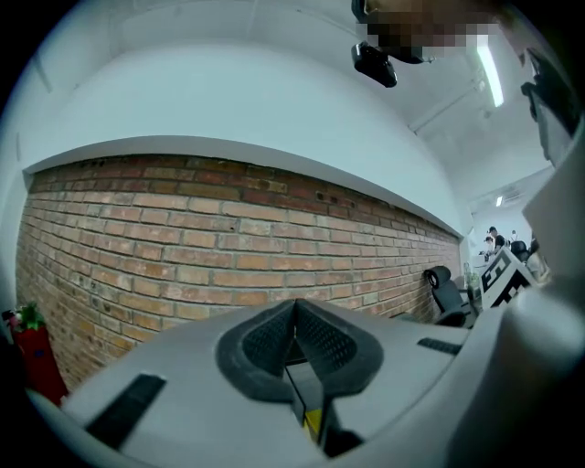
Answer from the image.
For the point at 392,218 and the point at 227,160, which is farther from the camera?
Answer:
The point at 392,218, by depth.
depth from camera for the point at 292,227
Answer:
Roughly 504 mm.
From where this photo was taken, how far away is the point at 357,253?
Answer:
About 590 mm.
